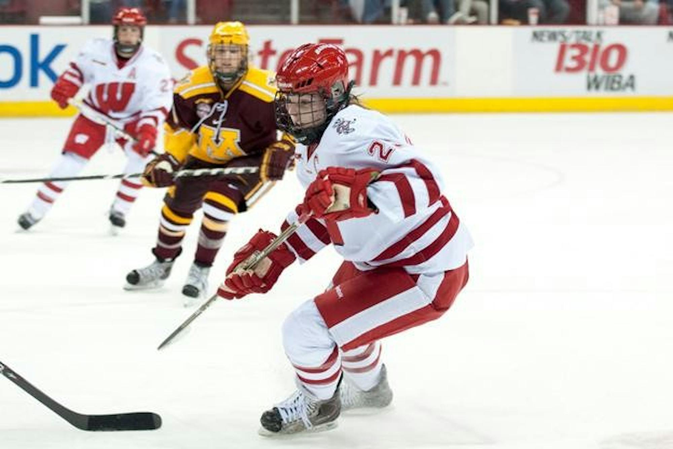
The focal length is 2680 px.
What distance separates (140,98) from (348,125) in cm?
649

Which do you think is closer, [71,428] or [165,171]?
[71,428]

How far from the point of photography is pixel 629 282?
9.56 m

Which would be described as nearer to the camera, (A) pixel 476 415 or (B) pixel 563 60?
(A) pixel 476 415

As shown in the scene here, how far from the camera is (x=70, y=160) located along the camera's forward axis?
465 inches

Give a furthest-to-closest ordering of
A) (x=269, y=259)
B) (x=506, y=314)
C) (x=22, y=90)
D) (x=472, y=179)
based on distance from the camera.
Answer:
(x=22, y=90)
(x=472, y=179)
(x=506, y=314)
(x=269, y=259)

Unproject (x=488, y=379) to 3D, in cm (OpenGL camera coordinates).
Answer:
(40, -40, -696)

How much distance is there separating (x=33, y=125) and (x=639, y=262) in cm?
879

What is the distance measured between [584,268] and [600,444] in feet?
13.8

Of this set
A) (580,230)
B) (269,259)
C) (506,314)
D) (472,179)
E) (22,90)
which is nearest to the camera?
(269,259)

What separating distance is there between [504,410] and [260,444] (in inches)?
30.5

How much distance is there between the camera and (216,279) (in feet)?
32.0

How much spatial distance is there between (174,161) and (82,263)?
4.66 feet

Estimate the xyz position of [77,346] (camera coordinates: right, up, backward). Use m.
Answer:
(-0.74, -0.35, -7.64)

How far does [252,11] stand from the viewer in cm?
2039

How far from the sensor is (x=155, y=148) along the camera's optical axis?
15.1 meters

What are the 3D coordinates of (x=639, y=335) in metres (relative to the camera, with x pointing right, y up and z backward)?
(0.90, -0.33, -7.93)

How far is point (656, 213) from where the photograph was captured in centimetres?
1249

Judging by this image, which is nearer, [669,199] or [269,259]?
[269,259]

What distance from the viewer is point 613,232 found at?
1152 cm

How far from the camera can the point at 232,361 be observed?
7332mm

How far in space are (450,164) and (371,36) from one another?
472 cm

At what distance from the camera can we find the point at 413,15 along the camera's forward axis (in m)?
20.8
